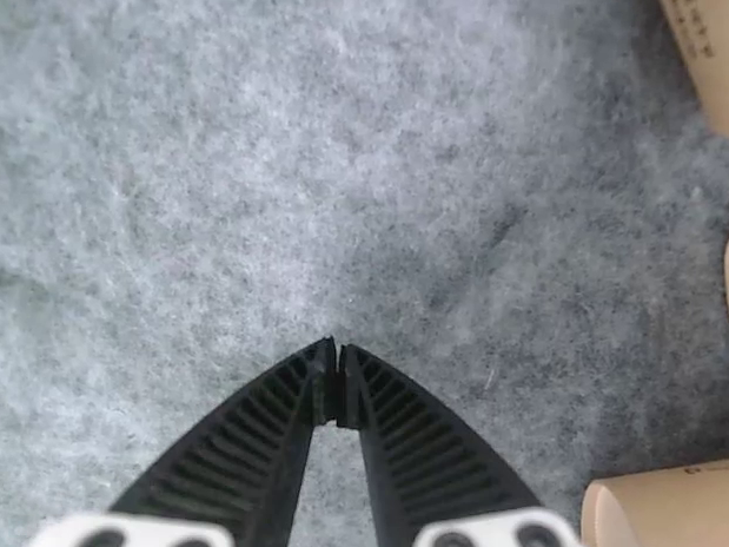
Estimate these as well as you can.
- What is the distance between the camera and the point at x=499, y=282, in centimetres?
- ~13.7 centimetres
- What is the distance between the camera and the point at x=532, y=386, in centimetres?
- ~14.1 centimetres
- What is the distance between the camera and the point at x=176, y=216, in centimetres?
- ~13.2 centimetres
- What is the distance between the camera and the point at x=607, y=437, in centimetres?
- ~14.4 centimetres
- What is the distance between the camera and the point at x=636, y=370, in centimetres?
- ~14.2 centimetres
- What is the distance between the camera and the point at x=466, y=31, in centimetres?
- ~12.7 centimetres
